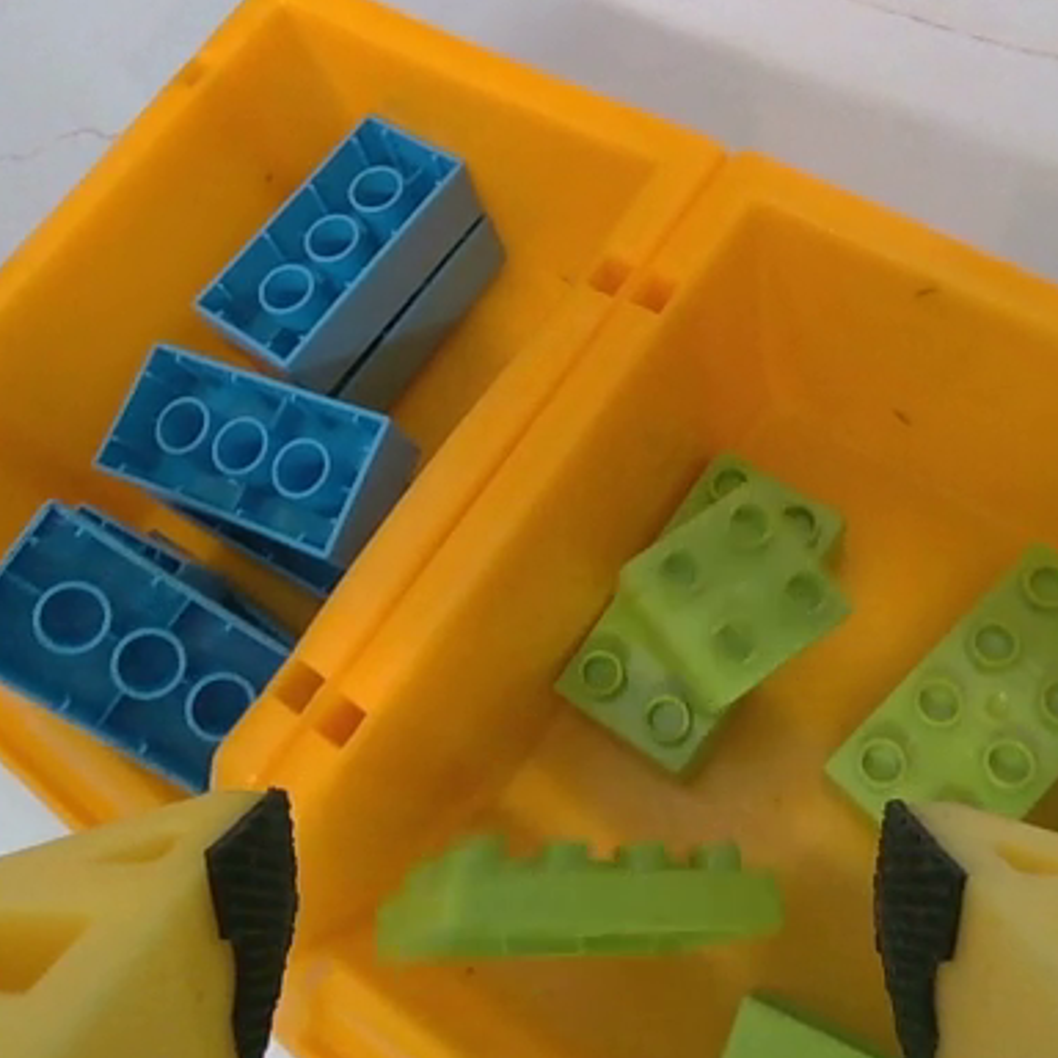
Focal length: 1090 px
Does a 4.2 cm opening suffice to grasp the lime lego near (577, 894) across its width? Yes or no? Yes.
